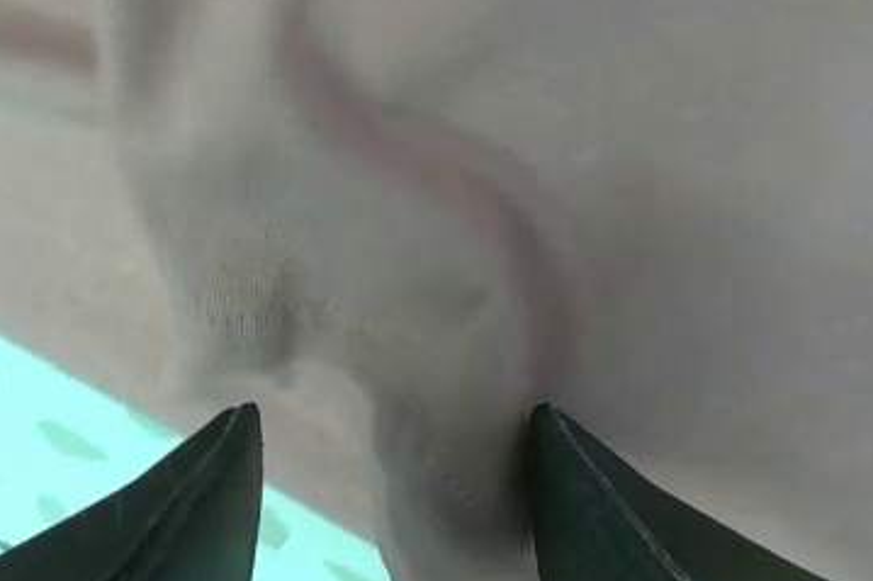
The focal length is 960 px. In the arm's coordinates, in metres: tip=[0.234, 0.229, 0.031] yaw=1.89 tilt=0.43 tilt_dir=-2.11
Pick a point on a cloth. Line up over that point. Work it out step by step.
Cloth: at (669, 76)
Where the gripper would land: (405, 399)
Gap right in the image: about 0.033 m
Gap up in the image: about 0.053 m
Image right, in the arm's axes = (cos(yaw), sin(yaw)) = (cos(1.89), sin(1.89)) = (-0.314, 0.949)
Image up, in the arm's axes = (-sin(yaw), cos(yaw)) = (-0.949, -0.314)
Move = gap right * image right + gap up * image up = 0.033 * (-0.314, 0.949) + 0.053 * (-0.949, -0.314) = (-0.061, 0.015) m
Goal = tip + move = (0.234, 0.229) + (-0.061, 0.015) = (0.173, 0.244) m
Length of the move = sqrt((-0.061)^2 + 0.015^2) = 0.063 m
Lined up before moving (within 0.02 m)? 0.063 >= 0.02, so no
